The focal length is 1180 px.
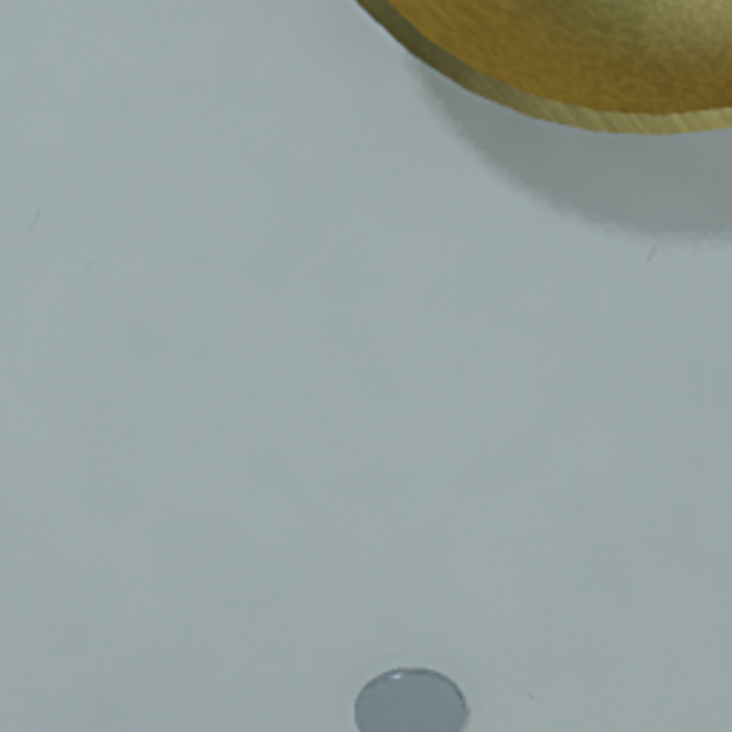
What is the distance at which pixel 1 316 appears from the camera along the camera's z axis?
206mm

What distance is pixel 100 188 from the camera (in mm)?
193

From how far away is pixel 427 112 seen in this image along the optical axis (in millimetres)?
187

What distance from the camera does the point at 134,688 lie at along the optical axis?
252 millimetres

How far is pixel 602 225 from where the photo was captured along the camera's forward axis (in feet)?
0.652

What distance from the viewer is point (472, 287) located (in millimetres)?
204

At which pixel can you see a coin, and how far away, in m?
(409, 710), 0.253 m
